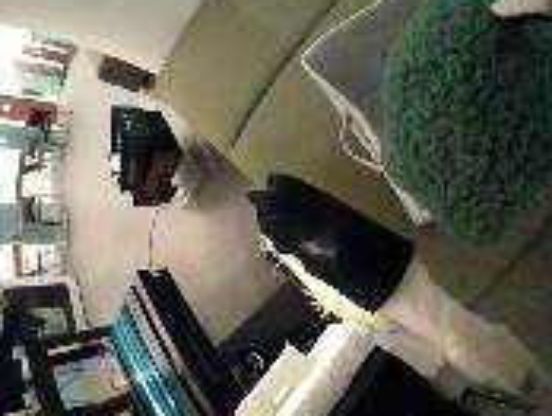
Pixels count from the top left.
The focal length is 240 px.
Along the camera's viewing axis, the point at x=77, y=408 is 84.7cm out.
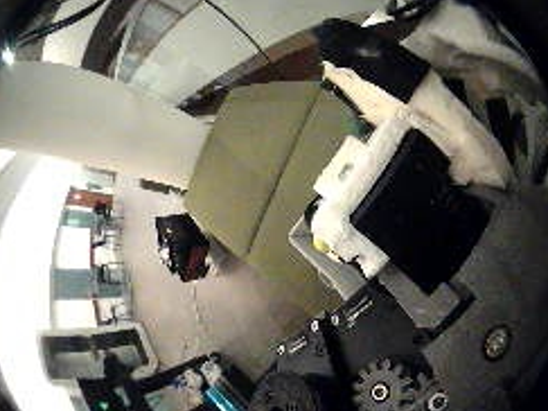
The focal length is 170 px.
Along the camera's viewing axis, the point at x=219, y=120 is 85.6cm out.
